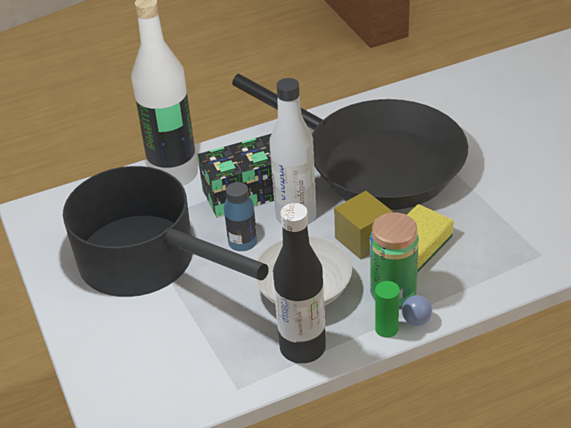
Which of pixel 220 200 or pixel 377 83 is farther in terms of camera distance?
pixel 377 83

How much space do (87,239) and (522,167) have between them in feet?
2.16

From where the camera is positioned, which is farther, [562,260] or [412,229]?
[562,260]

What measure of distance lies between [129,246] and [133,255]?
18 millimetres

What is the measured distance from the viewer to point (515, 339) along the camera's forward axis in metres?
2.47

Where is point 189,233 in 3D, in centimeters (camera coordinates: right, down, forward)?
(-13.3, 2.7, 143.3)

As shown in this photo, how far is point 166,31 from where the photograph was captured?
3.60 metres

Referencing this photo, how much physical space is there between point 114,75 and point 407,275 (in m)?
2.26

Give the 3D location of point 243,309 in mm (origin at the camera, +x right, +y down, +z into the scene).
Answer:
(-57, 128, 1380)

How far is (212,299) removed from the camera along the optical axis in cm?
139.8

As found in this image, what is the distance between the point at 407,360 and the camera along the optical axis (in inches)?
52.29

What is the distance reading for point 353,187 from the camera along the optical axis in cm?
154.8

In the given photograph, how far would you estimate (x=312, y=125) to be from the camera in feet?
5.29

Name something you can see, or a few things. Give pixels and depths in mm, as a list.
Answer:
- jar [395,253]: 1298 mm
- ball [417,310]: 1315 mm

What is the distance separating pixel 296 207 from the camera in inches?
46.40

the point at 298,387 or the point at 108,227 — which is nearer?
the point at 298,387

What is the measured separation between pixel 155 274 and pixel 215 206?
0.16 meters

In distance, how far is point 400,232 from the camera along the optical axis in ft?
4.26
